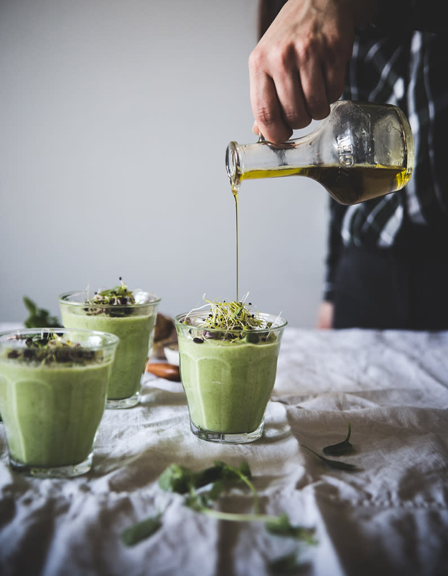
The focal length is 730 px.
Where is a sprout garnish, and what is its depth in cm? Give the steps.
Location: (51, 350)
Edges: (8, 350), (101, 355)
Apparent size = sqrt((101 - 8)^2 + (355 - 350)^2) = 93 px
Actual size: about 6.4 cm
Distance = focal length * actual size / apparent size = 730 * 6.4 / 93 = 50.2 cm
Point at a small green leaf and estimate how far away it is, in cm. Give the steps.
Location: (289, 529)
Edges: (265, 522), (316, 541)
Apparent size = sqrt((316 - 265)^2 + (541 - 522)^2) = 54 px
Actual size: about 3.4 cm
Distance = focal length * actual size / apparent size = 730 * 3.4 / 54 = 46.0 cm
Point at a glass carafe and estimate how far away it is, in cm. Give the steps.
Location: (336, 153)
Edges: (227, 166), (412, 145)
Apparent size = sqrt((412 - 227)^2 + (166 - 145)^2) = 186 px
Actual size: about 16.1 cm
Distance = focal length * actual size / apparent size = 730 * 16.1 / 186 = 63.2 cm
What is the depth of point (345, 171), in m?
0.636
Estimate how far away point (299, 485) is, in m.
0.501
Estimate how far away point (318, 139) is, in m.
0.631
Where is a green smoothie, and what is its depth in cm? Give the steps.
Location: (228, 369)
Edges: (228, 441), (229, 302)
Apparent size = sqrt((229 - 228)^2 + (441 - 302)^2) = 139 px
Actual size: about 11.3 cm
Distance = focal length * actual size / apparent size = 730 * 11.3 / 139 = 59.3 cm
